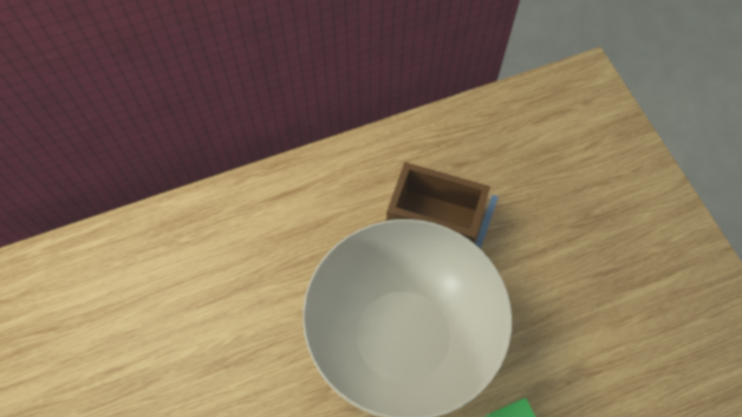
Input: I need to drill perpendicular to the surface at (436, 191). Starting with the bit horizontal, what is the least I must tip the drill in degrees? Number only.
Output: 1
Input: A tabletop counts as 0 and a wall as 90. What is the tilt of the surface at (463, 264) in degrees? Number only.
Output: 64
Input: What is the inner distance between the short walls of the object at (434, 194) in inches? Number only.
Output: 4
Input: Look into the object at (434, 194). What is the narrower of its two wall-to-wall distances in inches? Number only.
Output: 2
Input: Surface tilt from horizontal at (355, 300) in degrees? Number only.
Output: 36
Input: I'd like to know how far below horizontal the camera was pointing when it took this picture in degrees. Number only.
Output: 63
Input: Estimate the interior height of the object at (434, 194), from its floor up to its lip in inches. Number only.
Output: 2
